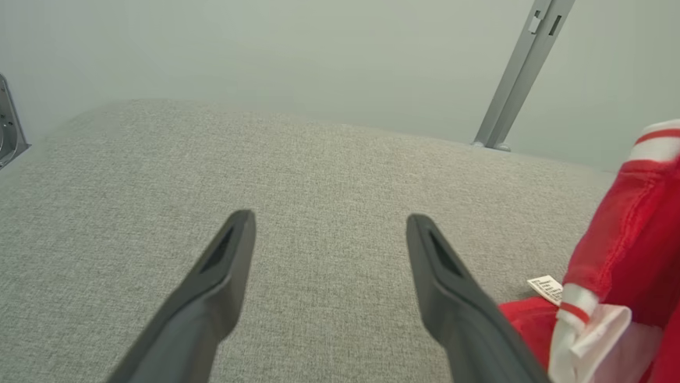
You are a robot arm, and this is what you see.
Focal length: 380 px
What's the length of the vector from point (141, 374) to point (42, 54) in mm? 798
Not the pixel distance, the real one: how far is point (322, 114) from point (450, 118) in mm? 250
checking depth order, point (439, 30) or point (51, 285) nearer the camera? point (51, 285)
